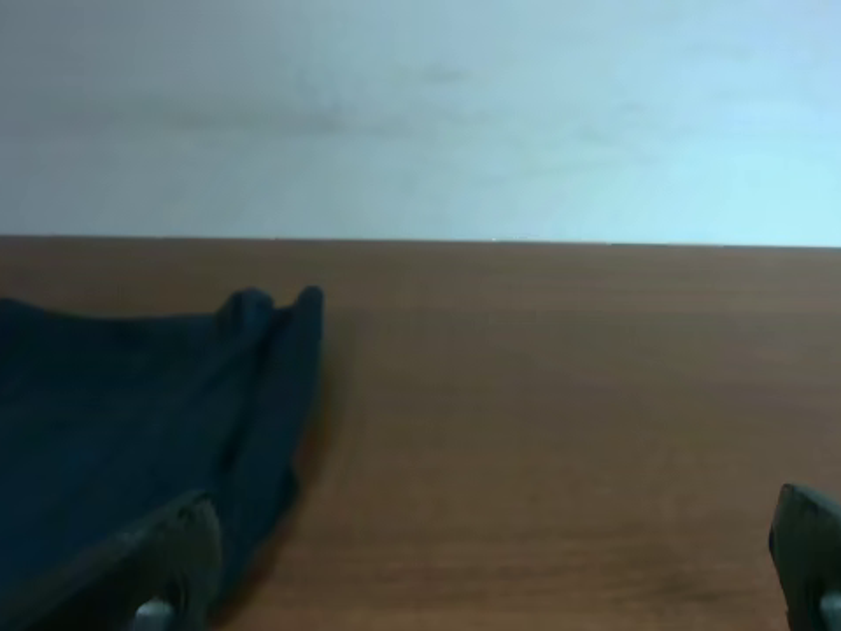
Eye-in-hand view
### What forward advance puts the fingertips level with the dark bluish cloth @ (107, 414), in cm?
Around 18.6 centimetres forward.

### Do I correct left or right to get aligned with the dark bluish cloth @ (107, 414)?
Left!

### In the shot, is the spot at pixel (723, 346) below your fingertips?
No.

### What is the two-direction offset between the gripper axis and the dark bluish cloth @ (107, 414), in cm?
Move 21.9 centimetres left and 11.5 centimetres down.

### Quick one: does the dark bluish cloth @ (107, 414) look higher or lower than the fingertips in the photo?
The dark bluish cloth @ (107, 414) is higher in the photo.

